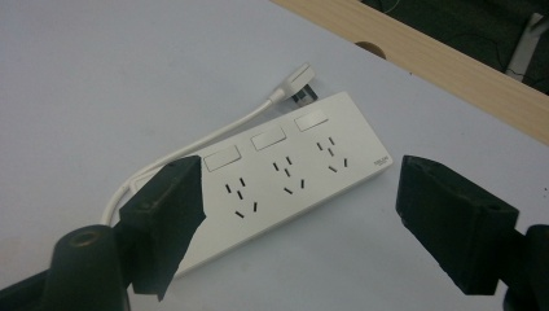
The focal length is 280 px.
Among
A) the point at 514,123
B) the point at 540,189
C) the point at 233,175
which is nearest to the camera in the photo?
the point at 233,175

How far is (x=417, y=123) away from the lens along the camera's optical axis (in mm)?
294

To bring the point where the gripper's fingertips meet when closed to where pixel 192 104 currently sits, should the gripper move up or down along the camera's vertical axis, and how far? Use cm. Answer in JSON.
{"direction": "up", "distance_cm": 5.8}

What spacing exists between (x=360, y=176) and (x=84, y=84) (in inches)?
11.22

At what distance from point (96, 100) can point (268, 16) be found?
21.2 cm

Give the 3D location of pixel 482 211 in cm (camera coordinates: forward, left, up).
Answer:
(6.6, -4.9, -1.3)

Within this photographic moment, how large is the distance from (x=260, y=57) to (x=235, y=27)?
0.170ft

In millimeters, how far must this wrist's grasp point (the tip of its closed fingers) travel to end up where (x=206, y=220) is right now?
131

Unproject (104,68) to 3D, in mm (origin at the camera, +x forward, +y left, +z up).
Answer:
(293, 178, 91)

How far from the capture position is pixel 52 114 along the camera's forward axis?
10.62 inches

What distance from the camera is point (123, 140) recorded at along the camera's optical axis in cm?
26.5

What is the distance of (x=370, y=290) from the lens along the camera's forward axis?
233mm

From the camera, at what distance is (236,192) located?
0.23 m

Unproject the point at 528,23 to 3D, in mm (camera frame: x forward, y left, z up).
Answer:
(1156, -1050, 540)

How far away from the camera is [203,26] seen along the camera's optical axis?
323mm

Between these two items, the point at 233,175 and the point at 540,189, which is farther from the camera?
the point at 540,189

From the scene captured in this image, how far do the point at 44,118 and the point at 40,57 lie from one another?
0.249ft

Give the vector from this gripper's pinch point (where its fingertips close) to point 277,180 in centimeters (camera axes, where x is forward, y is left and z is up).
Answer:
(12.3, 0.6, -1.5)

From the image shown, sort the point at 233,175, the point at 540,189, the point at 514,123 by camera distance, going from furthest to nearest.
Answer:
the point at 514,123 > the point at 540,189 > the point at 233,175

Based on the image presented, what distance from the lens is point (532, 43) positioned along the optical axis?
1121mm

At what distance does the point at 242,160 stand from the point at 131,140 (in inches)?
4.45

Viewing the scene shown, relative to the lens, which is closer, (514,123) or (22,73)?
(22,73)

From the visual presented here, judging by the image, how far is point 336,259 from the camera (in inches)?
9.45

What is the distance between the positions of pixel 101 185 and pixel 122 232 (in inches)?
8.47

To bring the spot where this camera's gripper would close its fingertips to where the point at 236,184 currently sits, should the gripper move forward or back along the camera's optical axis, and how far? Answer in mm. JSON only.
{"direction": "forward", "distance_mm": 119}

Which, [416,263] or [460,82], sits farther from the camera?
[460,82]

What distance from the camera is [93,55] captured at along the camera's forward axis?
299mm
